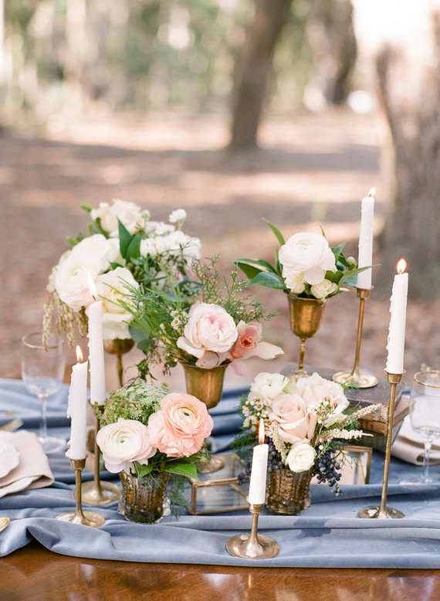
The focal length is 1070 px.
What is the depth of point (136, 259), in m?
1.906
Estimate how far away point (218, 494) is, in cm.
180.8
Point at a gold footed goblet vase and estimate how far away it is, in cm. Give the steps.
Location: (208, 396)
Edge pixels: (203, 368), (211, 472)
Apparent span = sqrt((211 - 203)^2 + (472 - 368)^2) = 104 px
Real span ≈ 17.3 cm
Distance from the camera = focal length * real span / apparent span = 1070 * 17.3 / 104 = 178.0 cm
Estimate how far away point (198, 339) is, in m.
1.682
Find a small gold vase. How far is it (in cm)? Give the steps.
Location: (305, 324)
Edge pixels: (299, 377), (307, 298)
Apparent span = sqrt((307 - 299)^2 + (377 - 298)^2) = 79 px
Real span ≈ 13.6 cm
Distance from the camera = focal length * real span / apparent span = 1070 * 13.6 / 79 = 184.2 cm
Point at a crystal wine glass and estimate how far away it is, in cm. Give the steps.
Location: (43, 377)
Edge pixels: (40, 332), (49, 453)
Apparent span = sqrt((49 - 40)^2 + (453 - 332)^2) = 121 px
Real span ≈ 21.9 cm
Distance from the camera = focal length * real span / apparent span = 1070 * 21.9 / 121 = 193.7 cm
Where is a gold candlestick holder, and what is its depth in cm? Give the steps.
Location: (384, 507)
Edge pixels: (380, 516), (394, 374)
Apparent span = sqrt((394 - 380)^2 + (516 - 374)^2) = 143 px
Real span ≈ 23.5 cm
Distance from the camera = focal length * real span / apparent span = 1070 * 23.5 / 143 = 175.8 cm
